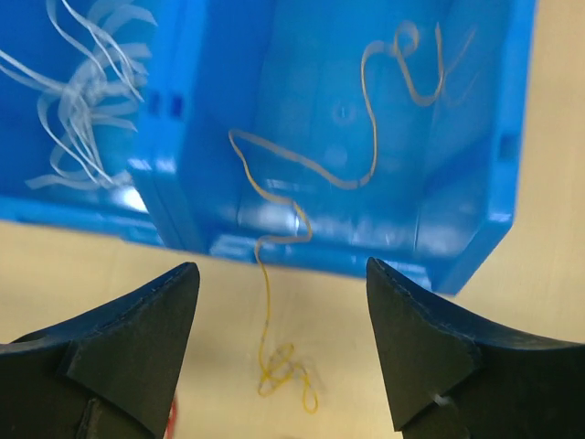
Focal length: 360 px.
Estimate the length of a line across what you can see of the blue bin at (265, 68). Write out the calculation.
Real span ≈ 15.8 cm
Edge pixels: (150, 113), (519, 149)
Apparent span = √((519 - 150)² + (149 - 113)²) = 371 px
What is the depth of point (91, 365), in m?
0.072
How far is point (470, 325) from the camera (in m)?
0.080
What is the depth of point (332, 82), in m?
0.267
